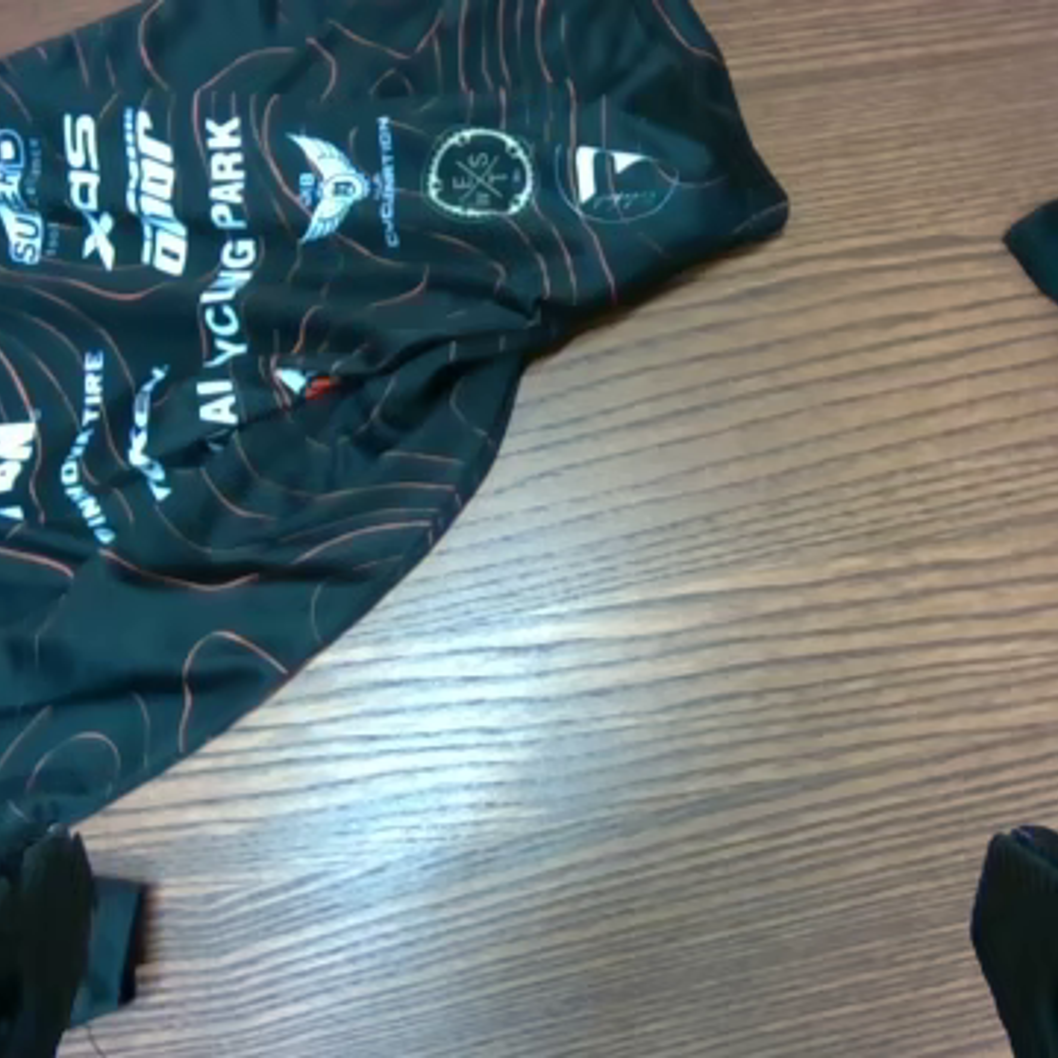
**Question:** Where would the round white logo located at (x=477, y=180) be in the camera's coordinate system (x right, y down, z forward)? Give x, y, z in inches.
**Answer:** [-0.8, -5.2, 14.3]

